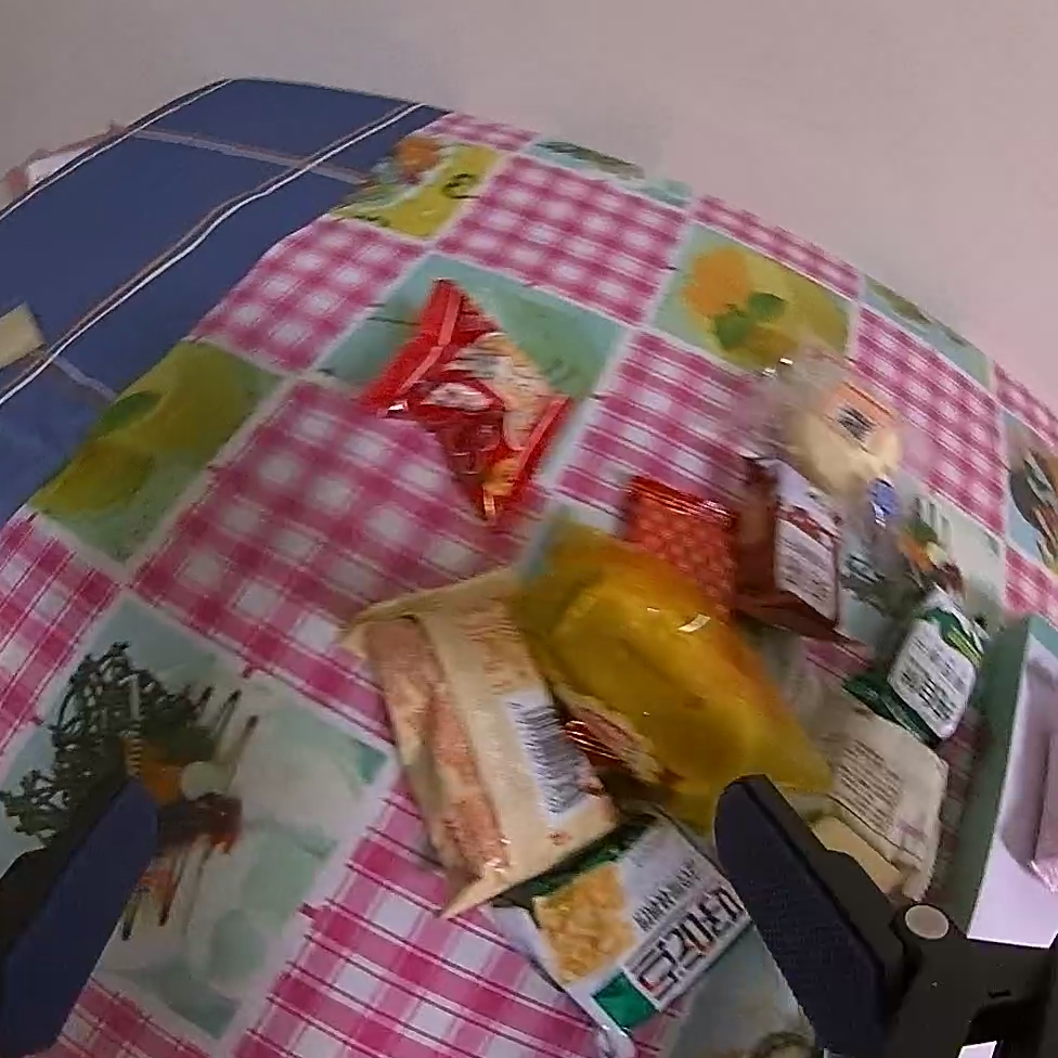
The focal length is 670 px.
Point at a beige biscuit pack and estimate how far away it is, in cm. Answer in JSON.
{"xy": [489, 745], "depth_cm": 17.9}
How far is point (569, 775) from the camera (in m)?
0.181
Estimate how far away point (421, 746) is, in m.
0.194
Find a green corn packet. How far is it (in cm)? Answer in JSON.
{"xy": [635, 917], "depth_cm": 16.9}
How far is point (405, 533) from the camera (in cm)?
25.1
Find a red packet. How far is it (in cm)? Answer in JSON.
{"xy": [477, 398], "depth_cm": 22.5}
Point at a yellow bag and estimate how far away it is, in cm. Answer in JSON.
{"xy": [662, 647], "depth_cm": 17.7}
